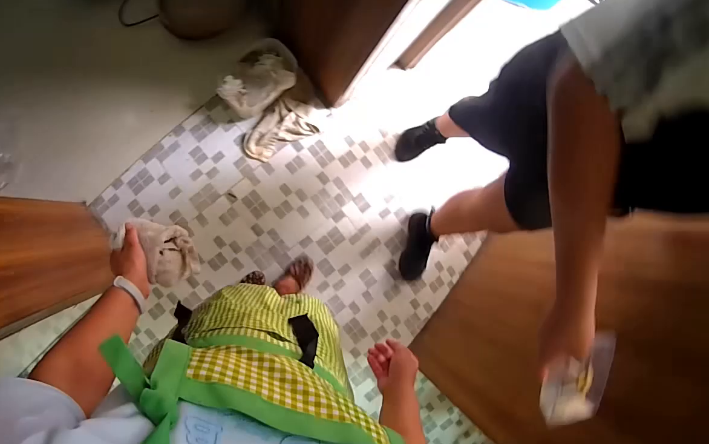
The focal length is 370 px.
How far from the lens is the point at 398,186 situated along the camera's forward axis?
1.437 meters

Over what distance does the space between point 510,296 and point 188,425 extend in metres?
1.095

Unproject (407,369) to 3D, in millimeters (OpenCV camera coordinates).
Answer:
(94, 235, 570)

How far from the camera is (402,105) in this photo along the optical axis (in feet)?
4.691

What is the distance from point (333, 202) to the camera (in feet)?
4.499

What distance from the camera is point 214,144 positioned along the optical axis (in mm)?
1245

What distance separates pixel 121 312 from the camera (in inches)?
15.58

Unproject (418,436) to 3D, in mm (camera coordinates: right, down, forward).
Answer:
(104, 297, 463)

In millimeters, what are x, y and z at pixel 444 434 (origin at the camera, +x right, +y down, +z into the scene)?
(474, 977, 1530)

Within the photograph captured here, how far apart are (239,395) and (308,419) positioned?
53mm

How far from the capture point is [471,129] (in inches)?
33.02

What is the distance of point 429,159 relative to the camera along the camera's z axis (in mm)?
1422

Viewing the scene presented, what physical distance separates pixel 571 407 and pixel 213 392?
48.2cm

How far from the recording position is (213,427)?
202mm

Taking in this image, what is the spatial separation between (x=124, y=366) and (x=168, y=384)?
0.160 ft

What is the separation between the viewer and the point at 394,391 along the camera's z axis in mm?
555
